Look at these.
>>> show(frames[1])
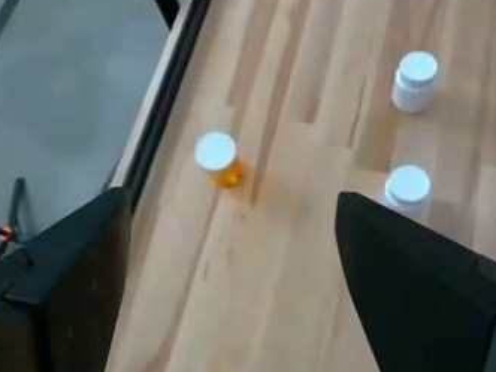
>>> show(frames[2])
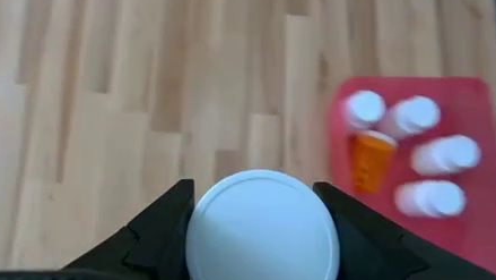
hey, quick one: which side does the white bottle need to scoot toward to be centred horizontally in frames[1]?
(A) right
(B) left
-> B
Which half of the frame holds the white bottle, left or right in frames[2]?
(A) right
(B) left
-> A
